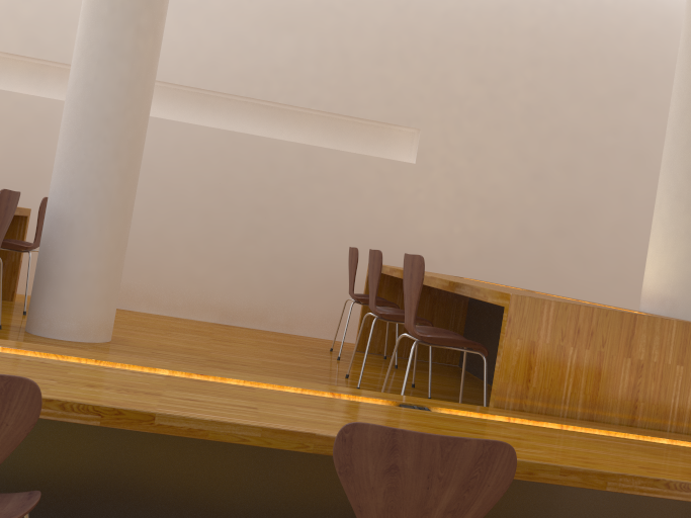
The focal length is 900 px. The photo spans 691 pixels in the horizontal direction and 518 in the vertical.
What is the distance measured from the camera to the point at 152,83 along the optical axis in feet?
15.3

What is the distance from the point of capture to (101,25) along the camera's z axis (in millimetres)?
4489

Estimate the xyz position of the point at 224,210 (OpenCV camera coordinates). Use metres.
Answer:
(-0.87, -0.35, 6.46)

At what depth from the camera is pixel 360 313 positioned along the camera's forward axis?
241 inches

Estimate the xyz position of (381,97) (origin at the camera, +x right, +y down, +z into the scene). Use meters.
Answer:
(0.27, -1.19, 6.58)

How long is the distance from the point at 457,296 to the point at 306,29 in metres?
2.23

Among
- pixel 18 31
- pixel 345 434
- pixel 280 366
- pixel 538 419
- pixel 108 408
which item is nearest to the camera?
pixel 345 434

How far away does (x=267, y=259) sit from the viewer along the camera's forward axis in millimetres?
6515

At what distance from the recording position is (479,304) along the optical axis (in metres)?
5.92

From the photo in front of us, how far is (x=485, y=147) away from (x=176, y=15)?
2446 mm

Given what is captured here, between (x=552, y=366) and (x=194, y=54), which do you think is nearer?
(x=552, y=366)

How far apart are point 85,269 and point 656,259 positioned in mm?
2711

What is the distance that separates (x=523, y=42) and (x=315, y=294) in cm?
246

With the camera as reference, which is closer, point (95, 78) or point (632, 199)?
point (95, 78)

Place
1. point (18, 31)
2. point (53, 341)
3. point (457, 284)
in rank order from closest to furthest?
point (457, 284)
point (53, 341)
point (18, 31)

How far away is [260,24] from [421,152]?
58.9 inches

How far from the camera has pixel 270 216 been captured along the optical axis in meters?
6.51

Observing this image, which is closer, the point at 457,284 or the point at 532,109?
the point at 457,284

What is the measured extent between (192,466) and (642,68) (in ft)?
17.5

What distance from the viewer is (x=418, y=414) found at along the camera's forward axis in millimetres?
2597

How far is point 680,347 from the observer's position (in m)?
3.05

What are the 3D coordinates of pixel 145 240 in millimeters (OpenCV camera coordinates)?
(-1420, -134, 6402)

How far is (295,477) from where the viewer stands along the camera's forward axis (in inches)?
112
